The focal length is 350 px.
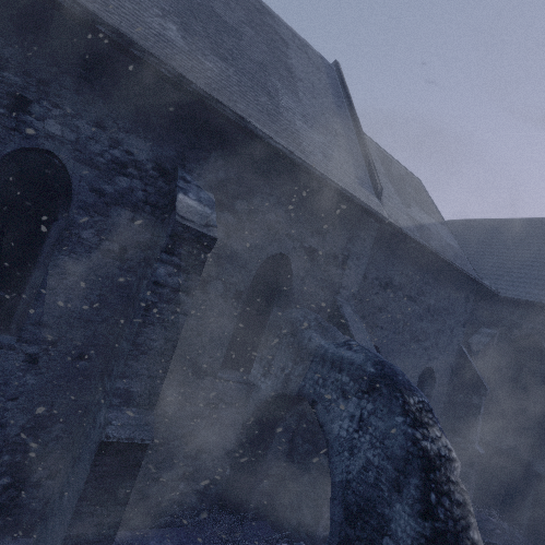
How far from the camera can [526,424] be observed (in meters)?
12.0

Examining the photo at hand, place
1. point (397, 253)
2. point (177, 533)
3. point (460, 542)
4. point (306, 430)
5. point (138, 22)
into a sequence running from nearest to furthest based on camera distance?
point (460, 542) < point (138, 22) < point (177, 533) < point (306, 430) < point (397, 253)

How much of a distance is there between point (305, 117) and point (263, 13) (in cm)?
466

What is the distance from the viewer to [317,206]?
7599mm

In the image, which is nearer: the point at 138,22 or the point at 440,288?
the point at 138,22

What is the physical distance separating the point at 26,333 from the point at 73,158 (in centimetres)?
258

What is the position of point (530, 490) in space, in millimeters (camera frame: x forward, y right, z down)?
(10470, 7697, 6485)

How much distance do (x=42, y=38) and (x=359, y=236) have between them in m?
6.81

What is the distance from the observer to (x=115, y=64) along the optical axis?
5.27m

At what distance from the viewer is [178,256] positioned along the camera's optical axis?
16.5 feet

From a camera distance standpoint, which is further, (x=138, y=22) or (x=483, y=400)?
(x=483, y=400)

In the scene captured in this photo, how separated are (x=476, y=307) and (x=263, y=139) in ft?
40.3

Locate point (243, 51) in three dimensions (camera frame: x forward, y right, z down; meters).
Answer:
(7.90, -0.68, -5.12)

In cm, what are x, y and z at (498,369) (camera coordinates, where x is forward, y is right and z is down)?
(1295, 845, 360)

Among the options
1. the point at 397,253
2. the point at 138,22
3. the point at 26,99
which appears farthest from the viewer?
the point at 397,253

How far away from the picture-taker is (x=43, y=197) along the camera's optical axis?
5.30 metres

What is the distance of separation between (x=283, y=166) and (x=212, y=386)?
450 centimetres

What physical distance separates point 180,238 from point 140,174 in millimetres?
1511

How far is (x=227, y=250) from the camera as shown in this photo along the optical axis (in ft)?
21.5

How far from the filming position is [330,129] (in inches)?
358

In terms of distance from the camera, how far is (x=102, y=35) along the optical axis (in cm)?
491

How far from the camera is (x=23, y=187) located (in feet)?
16.9

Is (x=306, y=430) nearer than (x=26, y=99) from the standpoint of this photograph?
No
